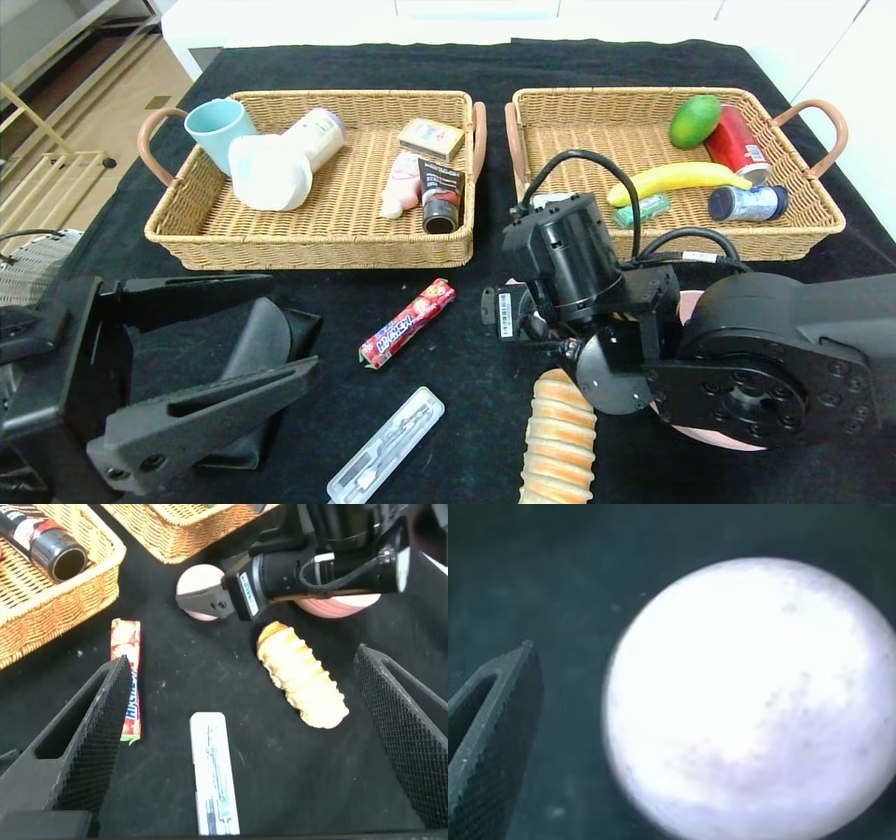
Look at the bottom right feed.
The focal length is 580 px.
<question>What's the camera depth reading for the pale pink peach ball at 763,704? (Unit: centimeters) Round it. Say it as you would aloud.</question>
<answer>eleven centimetres</answer>
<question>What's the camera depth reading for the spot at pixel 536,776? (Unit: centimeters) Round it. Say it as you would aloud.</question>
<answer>sixteen centimetres</answer>
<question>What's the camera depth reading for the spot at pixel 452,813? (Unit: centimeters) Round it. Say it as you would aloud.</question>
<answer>nine centimetres</answer>
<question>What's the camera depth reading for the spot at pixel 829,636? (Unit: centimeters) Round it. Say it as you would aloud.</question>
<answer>eleven centimetres</answer>
